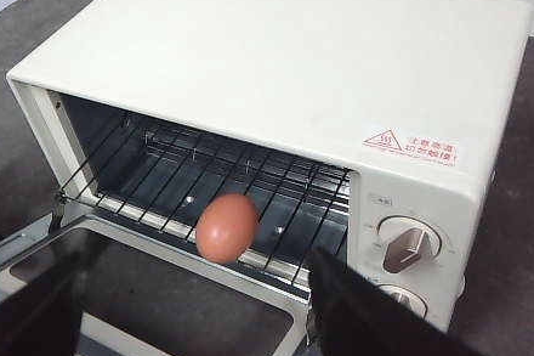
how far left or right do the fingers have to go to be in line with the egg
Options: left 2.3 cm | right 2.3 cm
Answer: right 2.3 cm
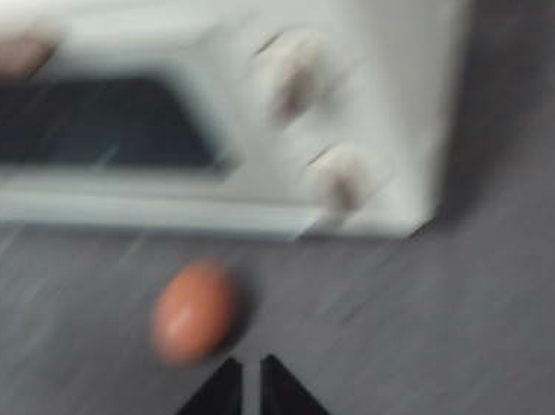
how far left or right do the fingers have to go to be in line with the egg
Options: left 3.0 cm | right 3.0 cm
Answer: left 3.0 cm
